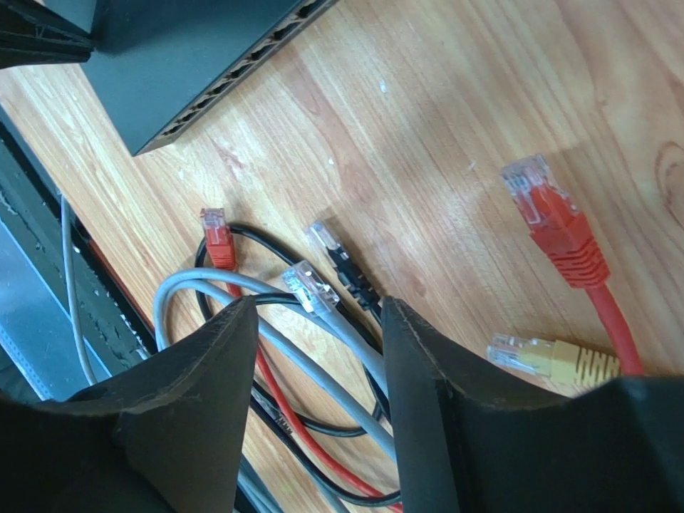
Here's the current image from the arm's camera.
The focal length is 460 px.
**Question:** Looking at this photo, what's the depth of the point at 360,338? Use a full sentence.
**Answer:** The z-distance from the camera to the point at 360,338 is 21.7 centimetres.

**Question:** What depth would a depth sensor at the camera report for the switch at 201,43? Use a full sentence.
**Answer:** The z-distance from the camera to the switch at 201,43 is 16.9 centimetres.

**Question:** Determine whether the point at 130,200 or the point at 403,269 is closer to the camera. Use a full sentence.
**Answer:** In this photo, of the point at 130,200 and the point at 403,269, the one closer to the camera is the point at 403,269.

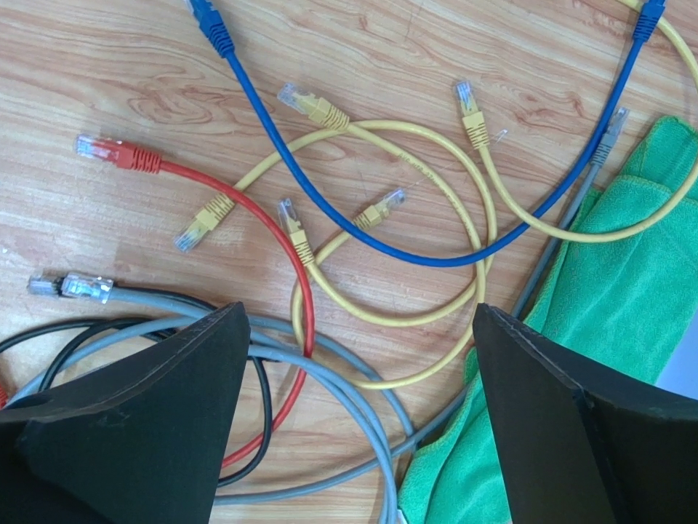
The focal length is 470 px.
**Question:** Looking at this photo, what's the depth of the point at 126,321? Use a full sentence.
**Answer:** The z-distance from the camera to the point at 126,321 is 29.2 centimetres.

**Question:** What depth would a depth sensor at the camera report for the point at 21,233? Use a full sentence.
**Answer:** The z-distance from the camera to the point at 21,233 is 27.6 centimetres.

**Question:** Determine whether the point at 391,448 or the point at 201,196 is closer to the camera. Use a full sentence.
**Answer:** In this photo, of the point at 391,448 and the point at 201,196, the one closer to the camera is the point at 201,196.

